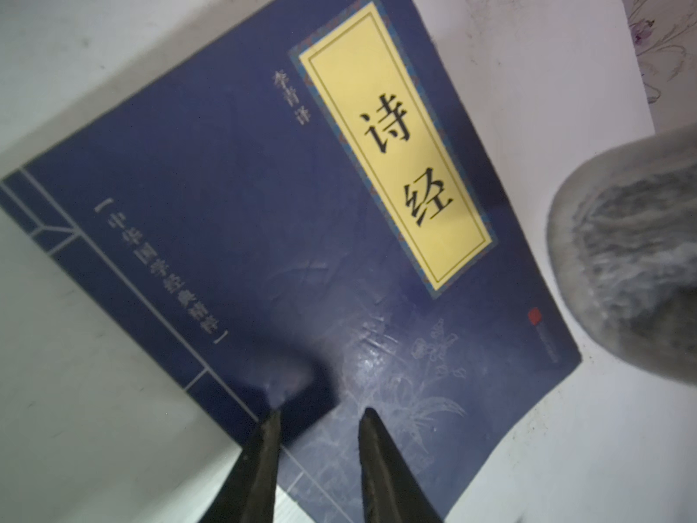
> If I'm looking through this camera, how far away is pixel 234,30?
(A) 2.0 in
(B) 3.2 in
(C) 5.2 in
(B) 3.2 in
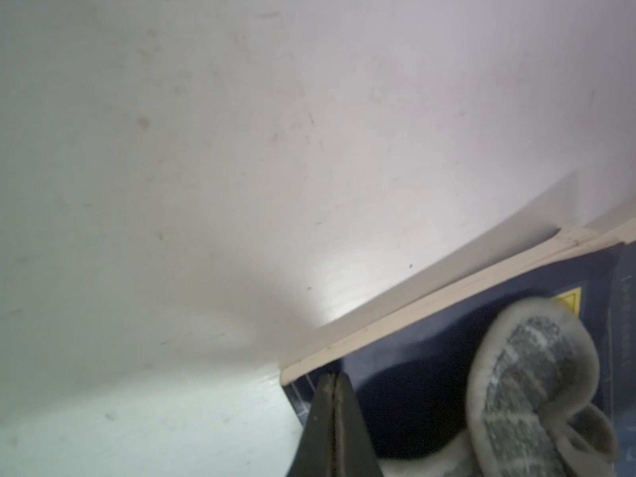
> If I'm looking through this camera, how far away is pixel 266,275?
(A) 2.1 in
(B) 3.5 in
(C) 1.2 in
(B) 3.5 in
